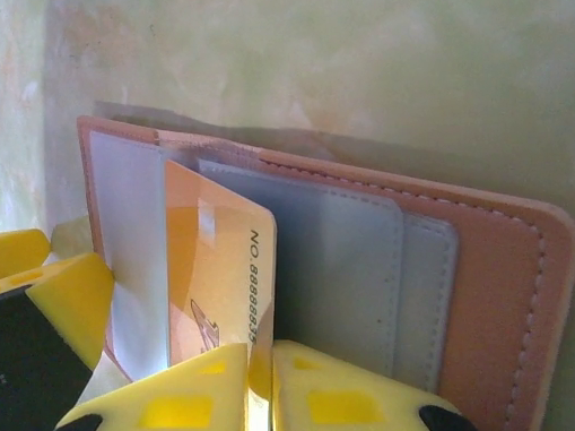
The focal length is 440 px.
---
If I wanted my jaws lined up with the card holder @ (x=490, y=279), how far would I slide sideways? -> Right by 0.035 m
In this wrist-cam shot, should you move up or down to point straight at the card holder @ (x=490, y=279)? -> Up
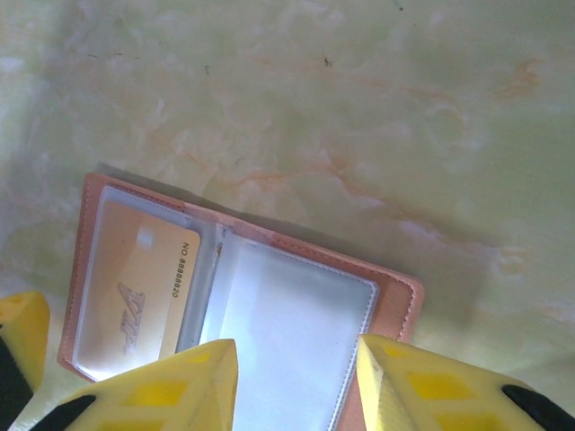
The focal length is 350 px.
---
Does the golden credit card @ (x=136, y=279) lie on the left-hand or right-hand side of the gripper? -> Left
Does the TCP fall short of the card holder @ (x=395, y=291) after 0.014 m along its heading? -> Yes
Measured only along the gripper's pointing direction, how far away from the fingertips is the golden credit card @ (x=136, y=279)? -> Around 0.070 m
